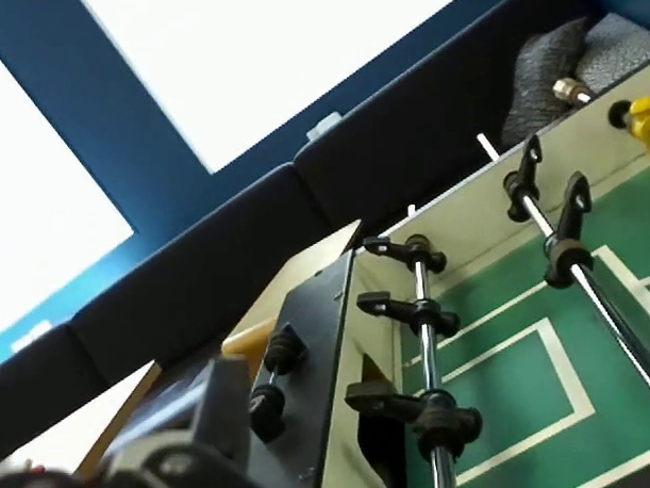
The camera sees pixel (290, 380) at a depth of 77.2 centimeters.
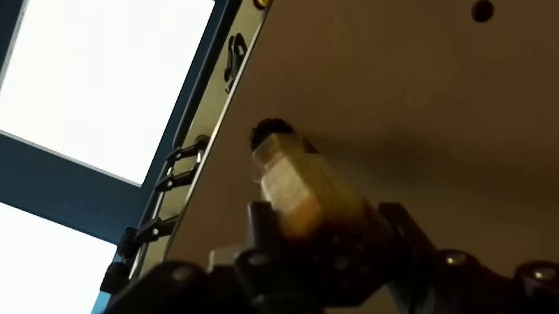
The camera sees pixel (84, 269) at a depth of 411.8 centimeters.
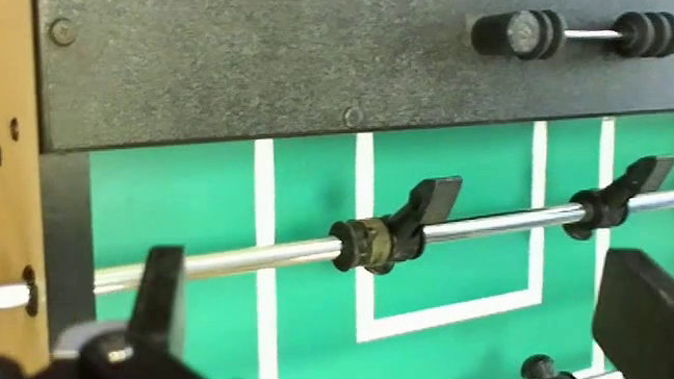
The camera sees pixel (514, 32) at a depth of 49.6 centimeters.
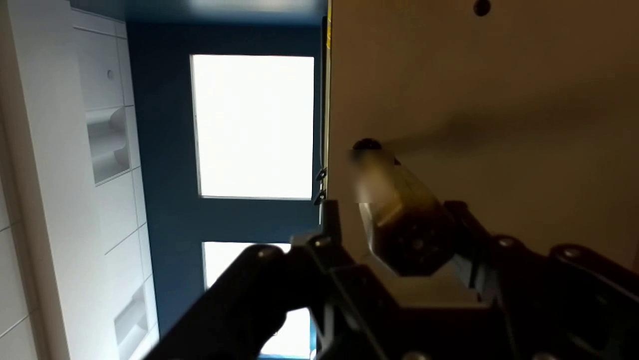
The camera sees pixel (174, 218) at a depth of 426.9 centimeters.
